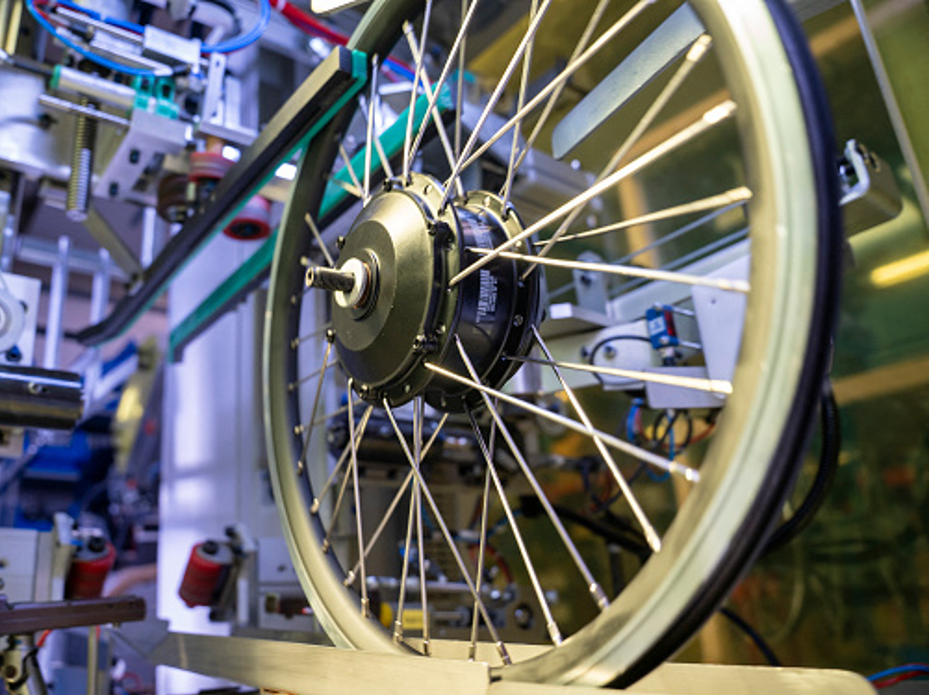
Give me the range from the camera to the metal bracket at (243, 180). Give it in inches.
28.8

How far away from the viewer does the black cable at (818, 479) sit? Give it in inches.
29.8

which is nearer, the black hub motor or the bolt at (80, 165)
black hub motor

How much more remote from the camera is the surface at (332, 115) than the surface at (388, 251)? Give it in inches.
5.5

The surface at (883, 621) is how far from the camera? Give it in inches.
32.2

